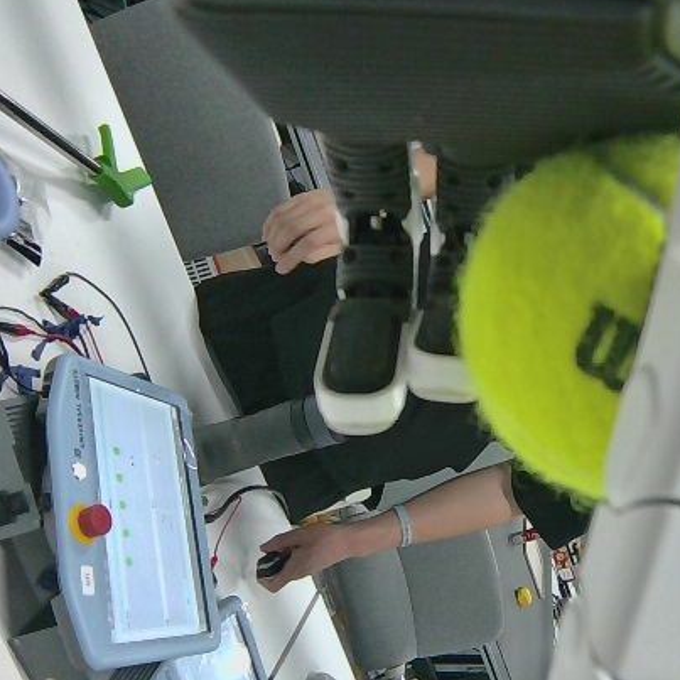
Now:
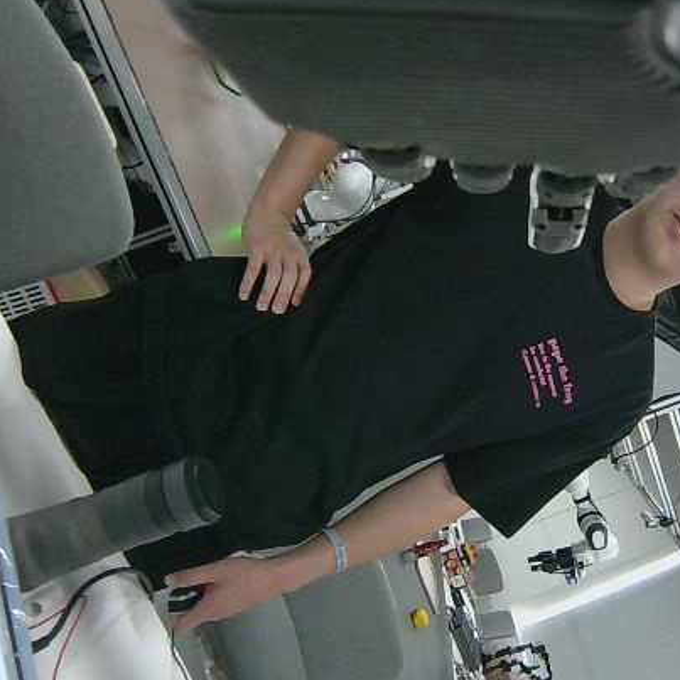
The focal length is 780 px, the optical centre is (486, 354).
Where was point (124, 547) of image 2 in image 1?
[272, 457]
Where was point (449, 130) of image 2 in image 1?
on the gripper
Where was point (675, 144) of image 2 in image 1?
on the gripper
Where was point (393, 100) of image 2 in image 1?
on the gripper
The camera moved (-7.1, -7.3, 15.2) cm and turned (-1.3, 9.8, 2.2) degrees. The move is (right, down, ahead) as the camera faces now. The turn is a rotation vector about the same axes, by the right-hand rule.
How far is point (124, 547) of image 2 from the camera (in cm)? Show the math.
Same point in image 1: (272, 457)
Lens distortion: small
Corrected for the turn = (272, 457) rotated by (1.3, -9.8, -2.2) degrees = (125, 456)
Shift in y = 456 - 547 = -91 px
Pixels from centre = 456 - 354 = 102 px
Depth = (focal length * move down - pixels from centre * move ahead) / shift = (780 * (-7.3) - 102 * 15.2) / (-91) = (-5694 - 1550.4) / (-91) = -7244.4 / (-91) = 79.6 cm
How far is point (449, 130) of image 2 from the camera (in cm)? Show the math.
Same point in image 1: it moves with the camera, so can't triangulate
Depth ≈ 9.1 cm
